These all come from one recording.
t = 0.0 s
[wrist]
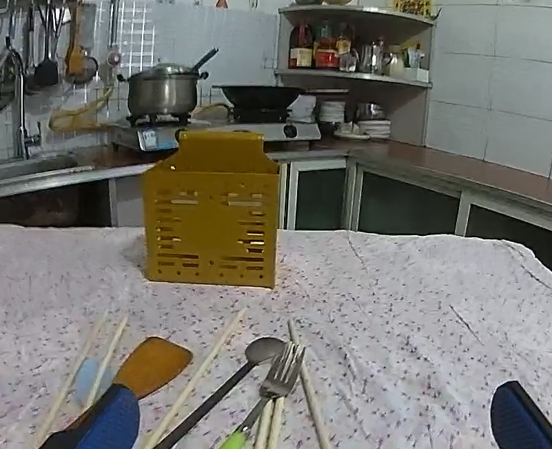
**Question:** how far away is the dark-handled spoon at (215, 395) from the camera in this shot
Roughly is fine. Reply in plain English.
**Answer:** Approximately 296 mm.

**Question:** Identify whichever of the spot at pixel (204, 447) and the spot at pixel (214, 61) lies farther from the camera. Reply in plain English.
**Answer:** The spot at pixel (214, 61) is farther.

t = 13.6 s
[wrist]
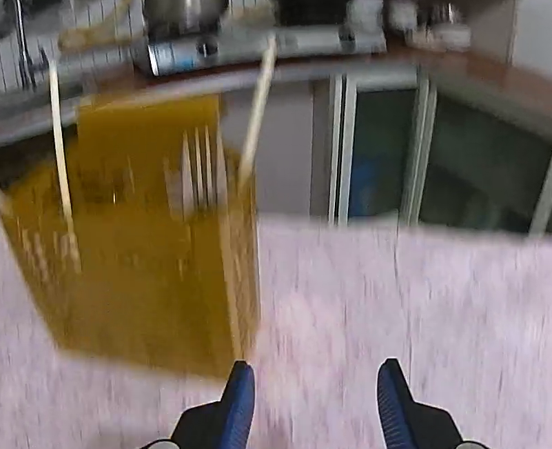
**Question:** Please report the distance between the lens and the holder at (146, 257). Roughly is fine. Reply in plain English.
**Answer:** I'd say 219 mm.

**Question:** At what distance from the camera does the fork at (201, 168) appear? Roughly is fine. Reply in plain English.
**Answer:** The depth is 270 mm.

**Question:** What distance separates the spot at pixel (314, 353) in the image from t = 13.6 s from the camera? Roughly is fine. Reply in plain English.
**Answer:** Somewhere near 281 mm.

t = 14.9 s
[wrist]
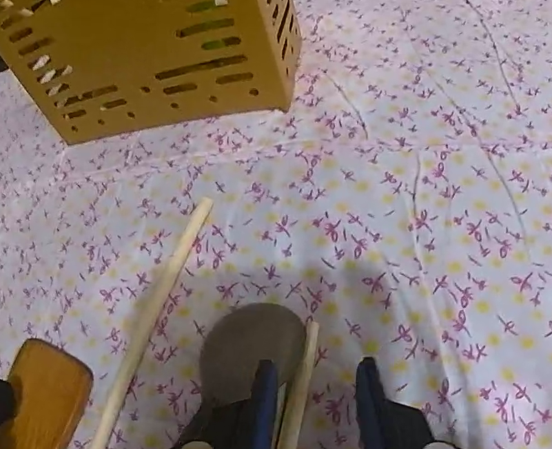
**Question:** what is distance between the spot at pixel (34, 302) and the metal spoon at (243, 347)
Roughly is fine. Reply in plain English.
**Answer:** approx 113 mm

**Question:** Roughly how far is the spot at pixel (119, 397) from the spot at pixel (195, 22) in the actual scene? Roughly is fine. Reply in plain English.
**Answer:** Around 160 mm.

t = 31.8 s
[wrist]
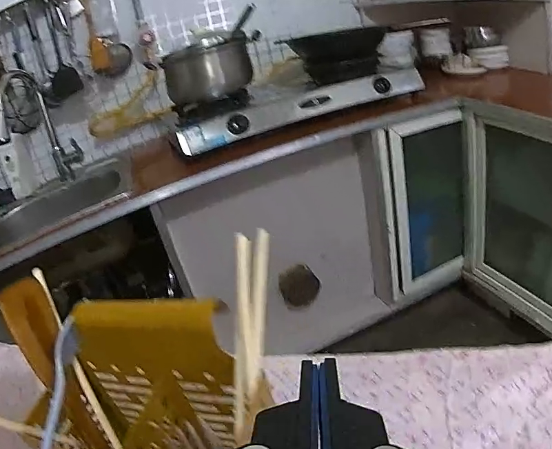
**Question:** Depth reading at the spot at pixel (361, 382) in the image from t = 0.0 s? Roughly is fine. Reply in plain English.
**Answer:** About 316 mm.

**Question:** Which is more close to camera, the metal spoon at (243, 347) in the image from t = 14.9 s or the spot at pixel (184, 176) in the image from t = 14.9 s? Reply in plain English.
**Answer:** It's the metal spoon at (243, 347) in the image from t = 14.9 s.

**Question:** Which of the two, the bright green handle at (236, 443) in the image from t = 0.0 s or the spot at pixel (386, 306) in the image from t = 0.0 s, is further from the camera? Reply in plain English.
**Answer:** The farther one is the spot at pixel (386, 306) in the image from t = 0.0 s.

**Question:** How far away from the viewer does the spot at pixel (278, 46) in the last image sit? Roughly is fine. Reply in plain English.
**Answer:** Estimated at 1453 mm.

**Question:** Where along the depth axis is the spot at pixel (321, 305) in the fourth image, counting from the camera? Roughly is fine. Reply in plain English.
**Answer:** Estimated at 1289 mm.

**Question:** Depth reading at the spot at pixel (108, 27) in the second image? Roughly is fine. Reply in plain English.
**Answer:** 1241 mm, roughly.

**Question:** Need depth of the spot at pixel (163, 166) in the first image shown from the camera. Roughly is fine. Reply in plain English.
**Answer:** The spot at pixel (163, 166) in the first image shown sits about 507 mm away.

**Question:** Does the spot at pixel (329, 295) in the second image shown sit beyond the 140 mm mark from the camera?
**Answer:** yes

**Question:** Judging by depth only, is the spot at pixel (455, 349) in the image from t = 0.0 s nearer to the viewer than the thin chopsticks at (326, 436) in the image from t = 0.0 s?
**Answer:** no

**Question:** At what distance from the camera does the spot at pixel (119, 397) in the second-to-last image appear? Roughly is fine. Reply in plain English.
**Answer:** Somewhere near 143 mm.

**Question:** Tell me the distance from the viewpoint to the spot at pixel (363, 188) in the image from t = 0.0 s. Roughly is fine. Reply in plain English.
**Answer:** 1611 mm.

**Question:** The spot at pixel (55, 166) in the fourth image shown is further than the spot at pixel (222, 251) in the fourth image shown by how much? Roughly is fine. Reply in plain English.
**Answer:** 220 mm, approximately.

